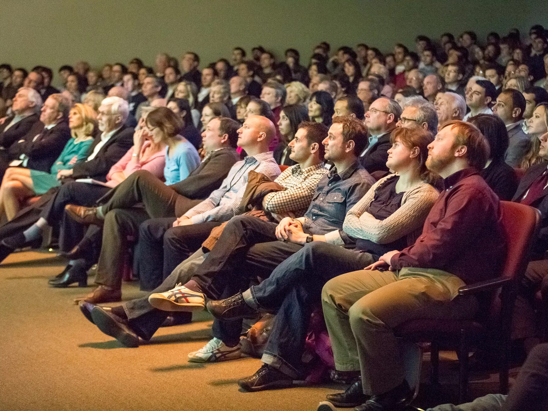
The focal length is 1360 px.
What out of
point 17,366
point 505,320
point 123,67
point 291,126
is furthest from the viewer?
point 123,67

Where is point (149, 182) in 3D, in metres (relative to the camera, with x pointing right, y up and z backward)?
(-0.68, 0.12, -7.42)

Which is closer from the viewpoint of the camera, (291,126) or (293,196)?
(293,196)

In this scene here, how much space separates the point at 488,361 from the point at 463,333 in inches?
40.4

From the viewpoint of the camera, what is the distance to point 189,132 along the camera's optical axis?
973 cm

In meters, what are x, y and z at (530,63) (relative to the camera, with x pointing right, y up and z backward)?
(2.73, 1.51, -14.47)

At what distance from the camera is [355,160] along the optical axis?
19.1ft

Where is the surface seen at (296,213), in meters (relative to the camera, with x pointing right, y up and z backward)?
(0.10, -0.04, -6.15)

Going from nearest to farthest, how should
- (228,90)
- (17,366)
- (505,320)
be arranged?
(505,320) → (17,366) → (228,90)

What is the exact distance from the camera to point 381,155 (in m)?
6.91

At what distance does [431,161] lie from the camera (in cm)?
477

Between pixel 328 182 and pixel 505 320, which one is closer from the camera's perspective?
pixel 505 320

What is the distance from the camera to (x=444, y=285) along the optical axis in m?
4.42

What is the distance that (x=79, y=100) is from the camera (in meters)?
17.0

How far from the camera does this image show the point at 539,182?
588cm

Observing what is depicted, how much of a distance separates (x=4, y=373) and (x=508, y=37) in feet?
43.2

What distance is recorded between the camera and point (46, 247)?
1016cm

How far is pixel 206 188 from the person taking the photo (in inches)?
297

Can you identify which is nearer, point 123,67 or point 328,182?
point 328,182

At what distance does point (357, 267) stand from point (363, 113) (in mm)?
2861

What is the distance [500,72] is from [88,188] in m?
6.34

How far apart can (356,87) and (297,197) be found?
794 centimetres

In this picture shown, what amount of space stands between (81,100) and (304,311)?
1056cm
